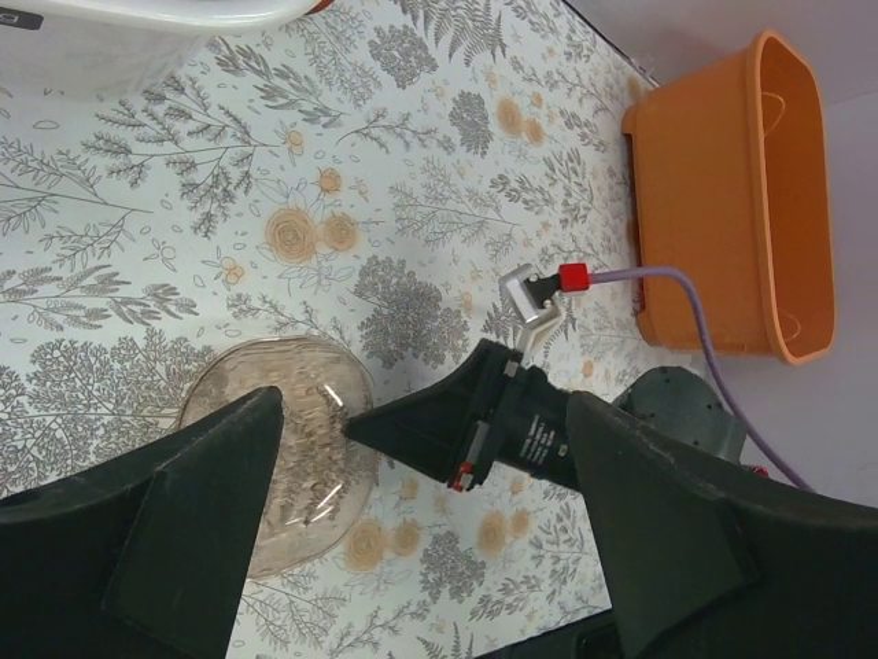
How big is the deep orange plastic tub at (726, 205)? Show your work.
Physical span ≈ 33.8 cm
Edges: (720, 60), (737, 355)
Span in the image = √((737 - 720)² + (355 - 60)²) = 295 px
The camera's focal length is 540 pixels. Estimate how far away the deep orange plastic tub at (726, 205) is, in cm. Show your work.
Distance from the camera = focal length × physical span / span in the image = 540 × 33.8 / 295 = 61.9 cm
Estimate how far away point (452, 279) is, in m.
0.484
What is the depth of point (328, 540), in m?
0.391
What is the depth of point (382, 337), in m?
0.430
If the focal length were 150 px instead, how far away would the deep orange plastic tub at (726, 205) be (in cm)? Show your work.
Distance from the camera = focal length × physical span / span in the image = 150 × 33.8 / 295 = 17.2 cm
